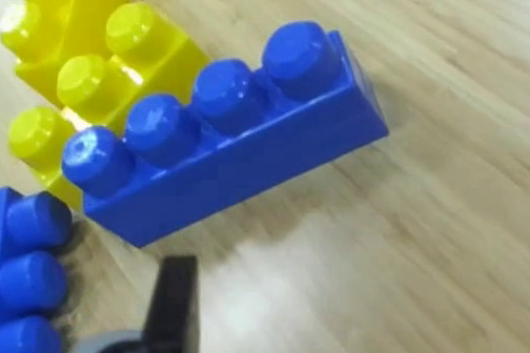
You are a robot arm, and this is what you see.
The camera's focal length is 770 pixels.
Lengthwise, the blue building block near 270,121 comes in at around 0.12 meters.
